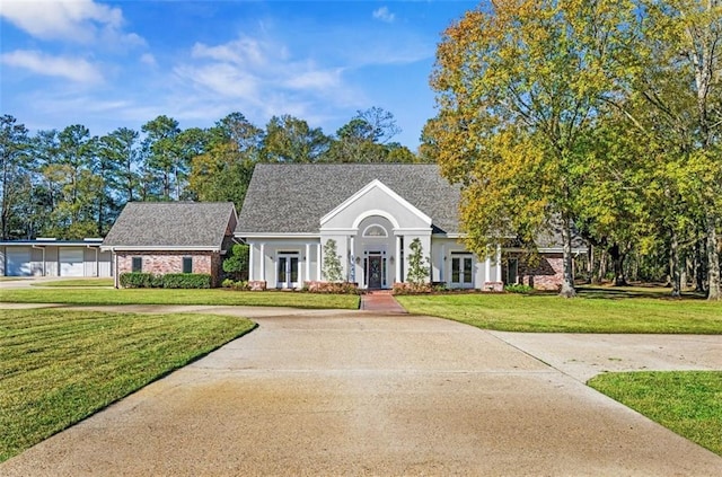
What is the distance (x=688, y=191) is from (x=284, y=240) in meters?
18.6

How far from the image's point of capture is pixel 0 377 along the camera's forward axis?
7863mm

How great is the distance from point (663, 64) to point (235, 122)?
44353 mm

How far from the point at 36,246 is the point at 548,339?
4792 centimetres

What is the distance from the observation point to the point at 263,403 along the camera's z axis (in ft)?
23.1

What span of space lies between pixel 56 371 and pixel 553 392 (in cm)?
664

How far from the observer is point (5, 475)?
461cm

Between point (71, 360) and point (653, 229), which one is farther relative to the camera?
point (653, 229)

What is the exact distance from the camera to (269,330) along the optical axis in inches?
546

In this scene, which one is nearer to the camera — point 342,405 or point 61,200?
point 342,405

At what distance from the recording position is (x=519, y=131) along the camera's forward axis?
27391 millimetres

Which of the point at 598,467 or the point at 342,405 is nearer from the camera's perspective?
the point at 598,467

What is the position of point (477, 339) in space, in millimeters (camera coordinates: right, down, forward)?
(2468, 2146, 12758)

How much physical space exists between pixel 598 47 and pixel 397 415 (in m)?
23.1

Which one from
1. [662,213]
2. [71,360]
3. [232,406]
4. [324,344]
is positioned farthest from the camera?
[662,213]

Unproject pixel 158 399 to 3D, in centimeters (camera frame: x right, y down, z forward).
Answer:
(-238, 190, 710)

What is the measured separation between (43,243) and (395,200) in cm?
3313

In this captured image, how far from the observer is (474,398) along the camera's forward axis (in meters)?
7.39

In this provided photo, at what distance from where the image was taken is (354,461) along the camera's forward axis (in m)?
5.08

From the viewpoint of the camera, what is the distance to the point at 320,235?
3012cm

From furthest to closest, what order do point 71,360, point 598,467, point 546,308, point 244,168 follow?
point 244,168
point 546,308
point 71,360
point 598,467

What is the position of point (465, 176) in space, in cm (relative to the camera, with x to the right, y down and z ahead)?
(524, -311, 3028)

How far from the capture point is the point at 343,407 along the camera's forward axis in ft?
22.5
